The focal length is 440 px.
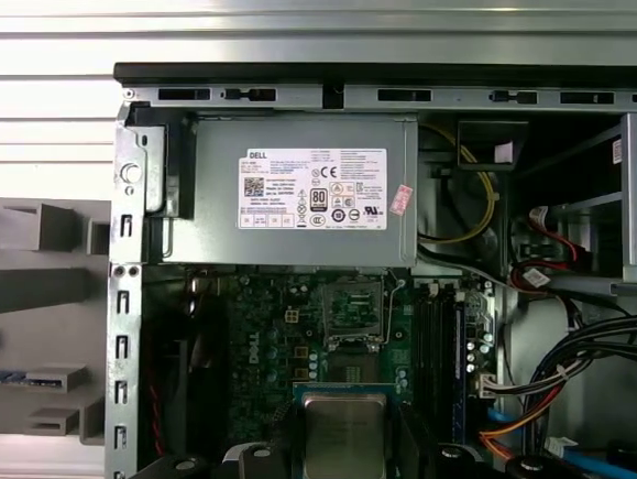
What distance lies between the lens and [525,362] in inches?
14.59

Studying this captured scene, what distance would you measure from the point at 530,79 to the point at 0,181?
1.444ft

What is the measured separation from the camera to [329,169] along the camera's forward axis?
22.9 centimetres

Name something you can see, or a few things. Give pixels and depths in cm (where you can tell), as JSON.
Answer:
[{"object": "yellow cable", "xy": [491, 200]}, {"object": "power box", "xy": [220, 232], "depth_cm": 23.0}]

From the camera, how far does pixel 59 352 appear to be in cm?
38.3

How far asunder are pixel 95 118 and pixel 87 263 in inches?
5.25

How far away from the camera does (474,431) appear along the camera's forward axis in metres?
0.331

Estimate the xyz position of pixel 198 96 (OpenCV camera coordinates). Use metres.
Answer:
(-0.061, -0.073, 0.225)

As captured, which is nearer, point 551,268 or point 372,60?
point 551,268

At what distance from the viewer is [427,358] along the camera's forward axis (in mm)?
357

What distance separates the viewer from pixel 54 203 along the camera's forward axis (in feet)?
1.294

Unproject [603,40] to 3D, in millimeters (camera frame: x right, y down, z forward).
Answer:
(258, -180, 390)

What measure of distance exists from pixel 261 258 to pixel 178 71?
10.3 centimetres

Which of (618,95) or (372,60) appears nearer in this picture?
(618,95)

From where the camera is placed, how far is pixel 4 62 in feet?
1.337

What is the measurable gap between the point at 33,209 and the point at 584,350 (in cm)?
43.7

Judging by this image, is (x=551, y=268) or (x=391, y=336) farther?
(x=391, y=336)

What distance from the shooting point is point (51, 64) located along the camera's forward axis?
1.332ft
